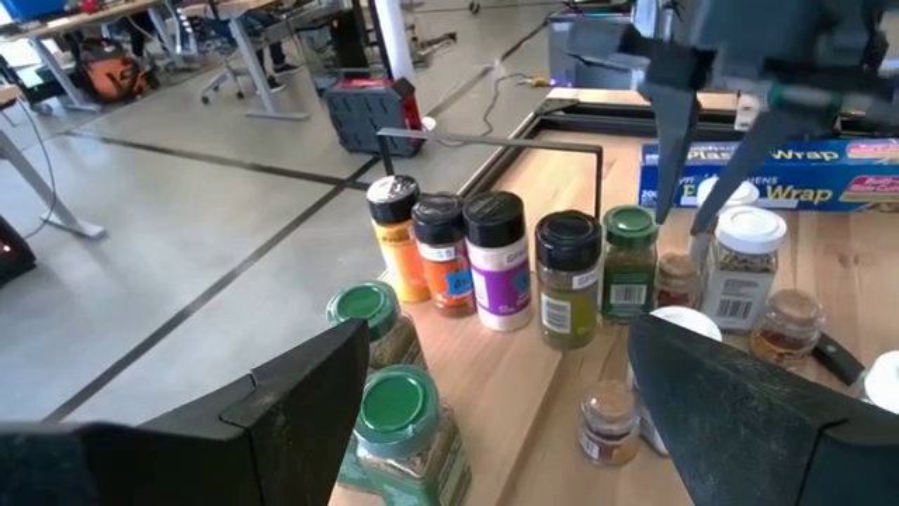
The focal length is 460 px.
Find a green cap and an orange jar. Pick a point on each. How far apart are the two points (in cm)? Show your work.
Green cap: at (398, 422), depth ≈ 21.1 cm
Orange jar: at (395, 191), depth ≈ 36.9 cm
Difference across the image ≈ 13.1 cm
Depth difference = 36.9 - 21.1 = 15.8 cm
Straight-line distance = sqrt(difference across the image^2 + depth difference^2) = sqrt(13.1^2 + 15.8^2) = 20.5 cm
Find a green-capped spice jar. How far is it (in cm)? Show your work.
Position in the image: (410, 451)
Edges: (358, 456), (456, 425)
Size in pixels = sqrt((456 - 358)^2 + (456 - 425)^2) = 103 px
Physical size ≈ 5.1 cm
Depth = focal length * physical size / size in pixels = 460 * 5.1 / 103 = 22.8 cm
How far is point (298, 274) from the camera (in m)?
1.943
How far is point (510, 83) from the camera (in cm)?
333.1
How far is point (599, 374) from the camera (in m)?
0.384
